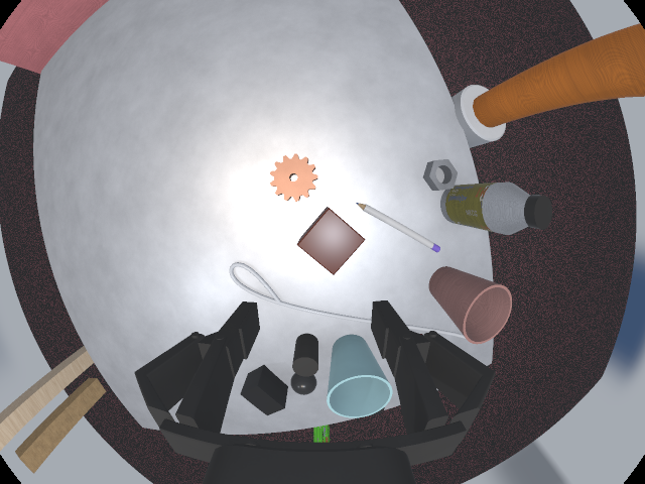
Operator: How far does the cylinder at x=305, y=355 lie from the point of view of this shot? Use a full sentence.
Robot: In this image, the depth of the cylinder at x=305, y=355 is roughly 27.4 cm.
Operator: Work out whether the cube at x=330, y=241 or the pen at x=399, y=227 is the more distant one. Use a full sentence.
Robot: Looking at the cube at x=330, y=241 and the pen at x=399, y=227, the one further back is the pen.
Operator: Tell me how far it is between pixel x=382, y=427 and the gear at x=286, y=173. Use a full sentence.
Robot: A straight line from pixel x=382, y=427 to the gear at x=286, y=173 would be 207.3 cm long.
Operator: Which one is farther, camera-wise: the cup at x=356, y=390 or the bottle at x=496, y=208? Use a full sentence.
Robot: Out of the cup at x=356, y=390 and the bottle at x=496, y=208, the one further from the camera is the cup.
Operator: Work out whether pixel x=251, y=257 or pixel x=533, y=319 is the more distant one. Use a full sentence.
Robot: Given pixel x=251, y=257 and pixel x=533, y=319, the farther one from the lens is pixel x=533, y=319.
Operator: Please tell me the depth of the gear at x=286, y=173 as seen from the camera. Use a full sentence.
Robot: The estimated depth of the gear at x=286, y=173 from the camera is 27.2 cm.
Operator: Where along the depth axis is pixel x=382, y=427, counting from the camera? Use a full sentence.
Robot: By my estimate, pixel x=382, y=427 is 150.5 cm from the camera.
